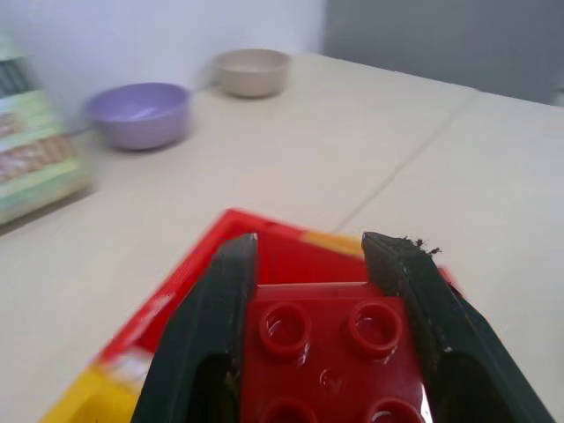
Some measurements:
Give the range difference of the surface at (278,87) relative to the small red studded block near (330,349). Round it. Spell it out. fifty-five centimetres
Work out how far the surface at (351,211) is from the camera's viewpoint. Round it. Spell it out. thirty-six centimetres
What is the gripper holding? The gripper is holding a red studded toy block.
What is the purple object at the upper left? It is a bowl.
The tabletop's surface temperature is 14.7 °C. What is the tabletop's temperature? 14.7 °C
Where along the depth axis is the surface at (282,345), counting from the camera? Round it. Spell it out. seven centimetres
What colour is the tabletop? Off-white
